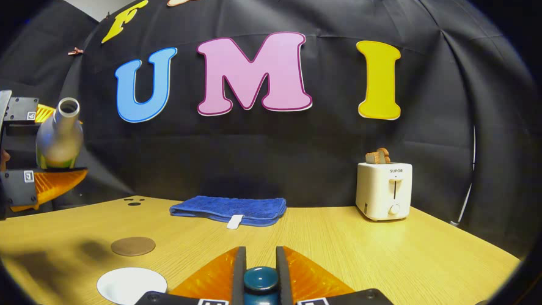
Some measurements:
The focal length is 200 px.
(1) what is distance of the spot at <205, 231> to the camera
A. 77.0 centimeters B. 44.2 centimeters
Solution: B. 44.2 centimeters
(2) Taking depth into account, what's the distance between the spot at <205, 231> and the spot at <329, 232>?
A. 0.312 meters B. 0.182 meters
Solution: A. 0.312 meters
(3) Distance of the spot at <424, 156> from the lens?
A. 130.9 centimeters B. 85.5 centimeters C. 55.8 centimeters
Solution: C. 55.8 centimeters
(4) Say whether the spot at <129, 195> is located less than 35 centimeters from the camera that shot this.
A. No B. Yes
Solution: A. No
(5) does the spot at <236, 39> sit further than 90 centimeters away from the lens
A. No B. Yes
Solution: A. No
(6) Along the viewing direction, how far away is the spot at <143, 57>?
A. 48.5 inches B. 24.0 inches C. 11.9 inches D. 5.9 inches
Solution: B. 24.0 inches
